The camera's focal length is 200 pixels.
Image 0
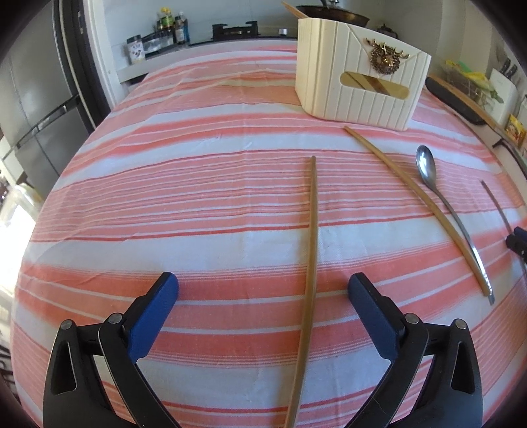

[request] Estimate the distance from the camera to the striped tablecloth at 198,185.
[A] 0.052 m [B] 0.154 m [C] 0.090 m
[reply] B
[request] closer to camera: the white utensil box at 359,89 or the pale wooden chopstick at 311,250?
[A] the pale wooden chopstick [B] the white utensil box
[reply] A
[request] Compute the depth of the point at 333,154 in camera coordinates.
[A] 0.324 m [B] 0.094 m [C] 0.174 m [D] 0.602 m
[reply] C
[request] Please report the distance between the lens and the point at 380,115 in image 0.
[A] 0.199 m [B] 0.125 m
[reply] A
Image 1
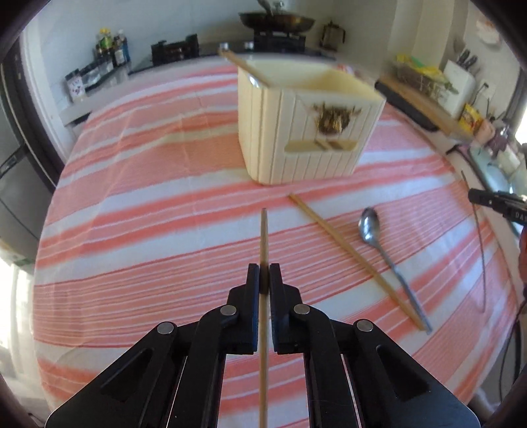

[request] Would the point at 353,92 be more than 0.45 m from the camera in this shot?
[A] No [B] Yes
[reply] A
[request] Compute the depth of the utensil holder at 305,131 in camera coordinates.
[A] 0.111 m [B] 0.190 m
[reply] B
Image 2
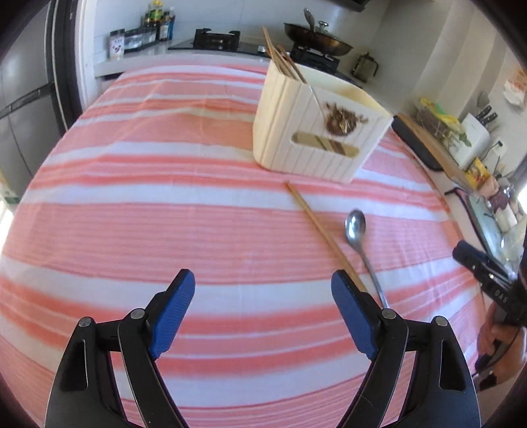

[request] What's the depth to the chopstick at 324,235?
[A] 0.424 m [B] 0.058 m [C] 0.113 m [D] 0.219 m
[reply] D
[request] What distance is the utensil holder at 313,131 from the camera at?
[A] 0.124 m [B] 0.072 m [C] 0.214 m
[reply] C
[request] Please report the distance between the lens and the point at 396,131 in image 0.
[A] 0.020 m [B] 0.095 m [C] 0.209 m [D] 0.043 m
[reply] C
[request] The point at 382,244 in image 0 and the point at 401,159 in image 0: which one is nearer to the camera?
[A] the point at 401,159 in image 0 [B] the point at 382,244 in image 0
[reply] B
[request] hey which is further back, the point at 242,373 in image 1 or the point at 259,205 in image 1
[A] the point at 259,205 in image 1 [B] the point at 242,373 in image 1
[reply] A
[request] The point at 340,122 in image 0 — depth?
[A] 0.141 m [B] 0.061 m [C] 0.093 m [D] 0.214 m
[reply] D
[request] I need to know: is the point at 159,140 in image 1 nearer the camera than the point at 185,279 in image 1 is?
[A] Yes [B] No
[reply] B
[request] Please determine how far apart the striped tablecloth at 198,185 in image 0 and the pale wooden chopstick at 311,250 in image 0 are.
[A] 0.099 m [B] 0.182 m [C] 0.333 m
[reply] A
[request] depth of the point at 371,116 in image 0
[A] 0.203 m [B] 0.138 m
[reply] A
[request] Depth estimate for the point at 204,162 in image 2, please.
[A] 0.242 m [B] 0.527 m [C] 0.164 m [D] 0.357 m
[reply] A
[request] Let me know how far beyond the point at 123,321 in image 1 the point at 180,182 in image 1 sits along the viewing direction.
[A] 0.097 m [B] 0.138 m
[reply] A
